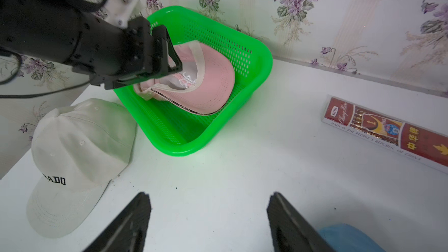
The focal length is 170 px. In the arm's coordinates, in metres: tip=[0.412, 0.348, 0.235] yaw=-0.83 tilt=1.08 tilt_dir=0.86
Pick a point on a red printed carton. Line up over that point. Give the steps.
Red printed carton: at (387, 128)
Where the gripper would land: (235, 220)
Error right in the picture ≈ 0.264 m
Error up in the picture ≈ 0.120 m
Picture right, in the arm's axes = (cos(yaw), sin(yaw)) = (cos(-0.83), sin(-0.83)) = (0.675, -0.738)
Picture up, in the arm's axes = (-sin(yaw), cos(yaw)) = (0.738, 0.675)
Move = error right · picture right + error up · picture up = 0.264 · (0.675, -0.738) + 0.120 · (0.738, 0.675) = (0.267, -0.114) m
Target = tip + move = (0.412, 0.348) + (0.267, -0.114) = (0.679, 0.234) m
Length of the move = √(0.267² + (-0.114)²) = 0.290 m
Lined up before the move (within 0.02 m)? 0.290 ≥ 0.02, so no
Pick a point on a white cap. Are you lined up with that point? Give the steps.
White cap: at (78, 147)
Where the gripper would land: (235, 220)
Error right in the picture ≈ -0.261 m
Error up in the picture ≈ 0.098 m
Picture right, in the arm's axes = (cos(yaw), sin(yaw)) = (cos(-0.83), sin(-0.83)) = (0.675, -0.738)
Picture up, in the arm's axes = (-sin(yaw), cos(yaw)) = (0.738, 0.675)
Move = error right · picture right + error up · picture up = -0.261 · (0.675, -0.738) + 0.098 · (0.738, 0.675) = (-0.104, 0.259) m
Target = tip + move = (0.412, 0.348) + (-0.104, 0.259) = (0.308, 0.607) m
Length of the move = √((-0.104)² + 0.259²) = 0.279 m
Lined up (within 0.02 m)? 0.279 ≥ 0.02, so no
